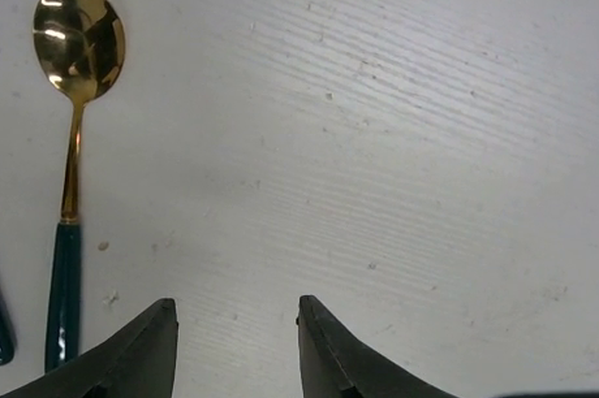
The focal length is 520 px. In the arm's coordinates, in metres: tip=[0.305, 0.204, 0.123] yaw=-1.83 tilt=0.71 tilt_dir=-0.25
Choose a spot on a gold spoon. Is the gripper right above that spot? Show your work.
Gold spoon: at (77, 29)
Where the gripper would land: (245, 248)
Offset right in the picture ≈ -0.070 m
Offset up in the picture ≈ 0.097 m
Picture right, in the arm's axes = (cos(yaw), sin(yaw)) = (cos(-1.83), sin(-1.83)) = (-0.256, -0.967)
Picture up, in the arm's axes = (-sin(yaw), cos(yaw)) = (0.967, -0.256)
Move = offset right × picture right + offset up × picture up = -0.070 × (-0.256, -0.967) + 0.097 × (0.967, -0.256) = (0.112, 0.043) m
Goal = tip + move = (0.305, 0.204) + (0.112, 0.043) = (0.417, 0.247) m
Length of the move = √(0.112² + 0.043²) = 0.120 m
Lined up (within 0.02 m)? 0.120 ≥ 0.02, so no
